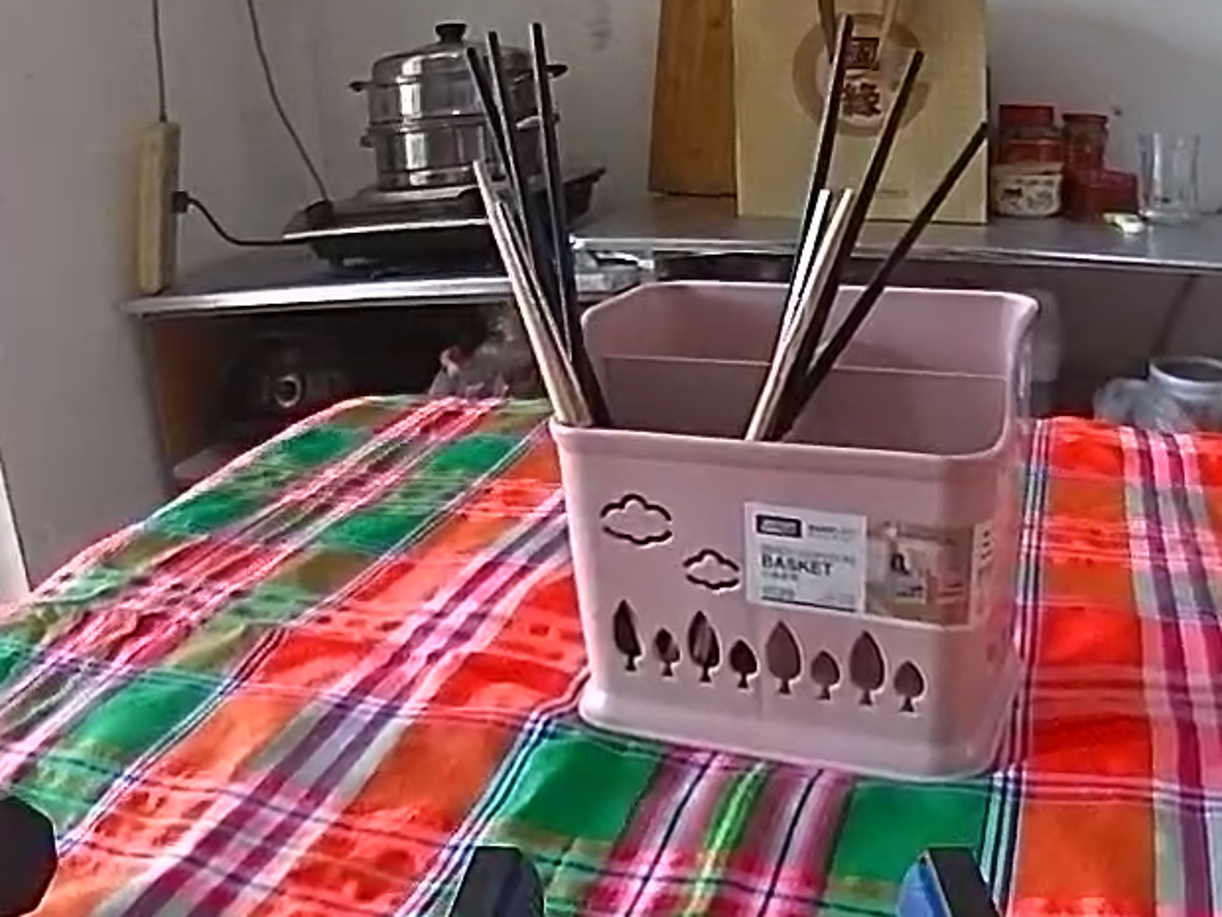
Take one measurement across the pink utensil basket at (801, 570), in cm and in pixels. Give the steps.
True span ≈ 14.5 cm
Edge pixels: (568, 518), (1019, 538)
Span in pixels = √((1019 − 568)² + (538 − 518)²) = 451 px
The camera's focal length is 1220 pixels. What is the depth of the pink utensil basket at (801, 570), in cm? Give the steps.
Distance = focal length × true span ÷ span in pixels = 1220 × 14.5 ÷ 451 = 39.2 cm
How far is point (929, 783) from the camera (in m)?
0.377
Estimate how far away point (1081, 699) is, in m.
0.416
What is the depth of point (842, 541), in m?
0.364
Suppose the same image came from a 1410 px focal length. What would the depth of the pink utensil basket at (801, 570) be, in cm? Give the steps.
Distance = focal length × true span ÷ span in pixels = 1410 × 14.5 ÷ 451 = 45.3 cm
